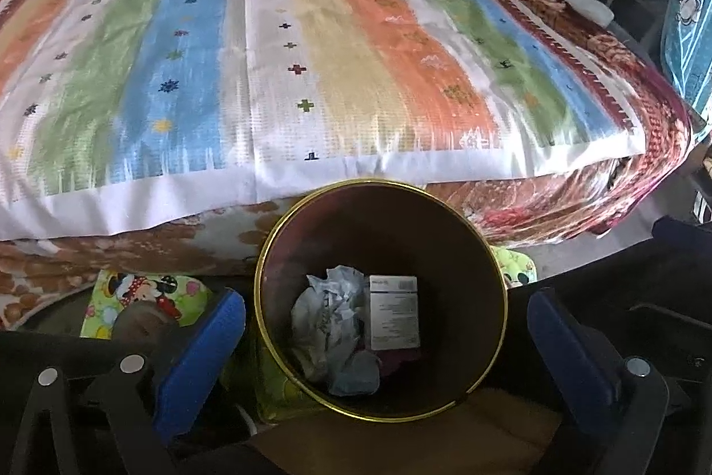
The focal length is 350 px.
<question>Estimate, in the real 3D scene, the distance from the small printed carton at (394, 312) to the striped coverlet at (278, 46). Roughly is fine.</question>
<answer>37 cm</answer>
<question>Give me a length estimate for the small printed carton at (394, 312). Roughly is fine.</question>
<answer>10 cm</answer>
